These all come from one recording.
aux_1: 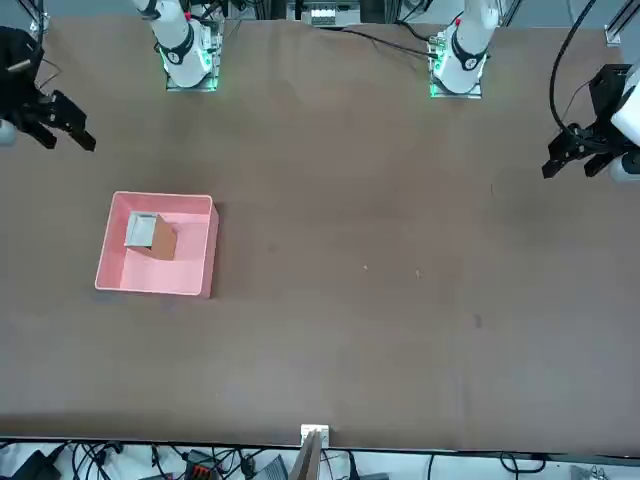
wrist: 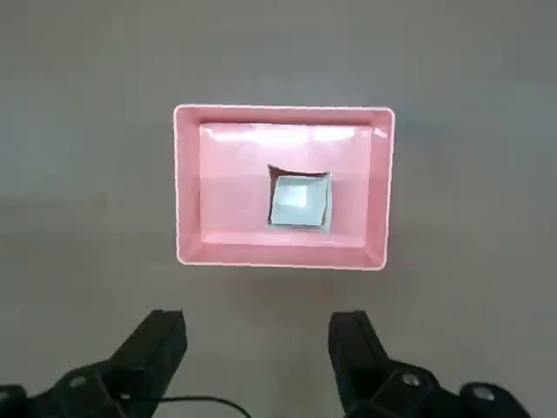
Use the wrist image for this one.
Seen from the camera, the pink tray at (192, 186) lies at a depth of 56.4 cm.
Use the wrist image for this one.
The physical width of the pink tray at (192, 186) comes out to 32.1 cm.
